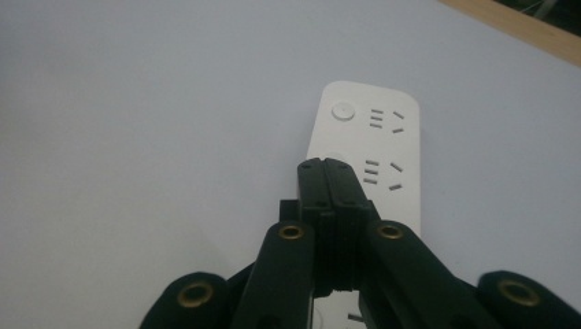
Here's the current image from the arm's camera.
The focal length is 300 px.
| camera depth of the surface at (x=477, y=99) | 25 cm. |
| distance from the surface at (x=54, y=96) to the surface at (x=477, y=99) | 35 cm. |
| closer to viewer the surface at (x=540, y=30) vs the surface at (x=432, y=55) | The surface at (x=432, y=55). |
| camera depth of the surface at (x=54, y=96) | 23 cm. |
